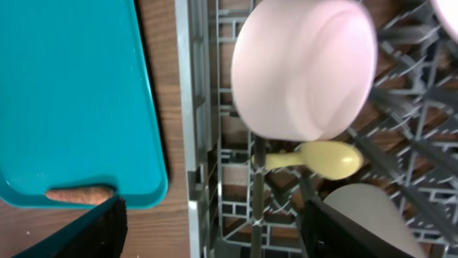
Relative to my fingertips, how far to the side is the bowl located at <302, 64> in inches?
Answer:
right: 2.0
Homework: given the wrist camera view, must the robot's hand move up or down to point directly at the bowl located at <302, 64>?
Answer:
up
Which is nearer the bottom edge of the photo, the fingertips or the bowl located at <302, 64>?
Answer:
the fingertips
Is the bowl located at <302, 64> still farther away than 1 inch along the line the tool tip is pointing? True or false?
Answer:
true
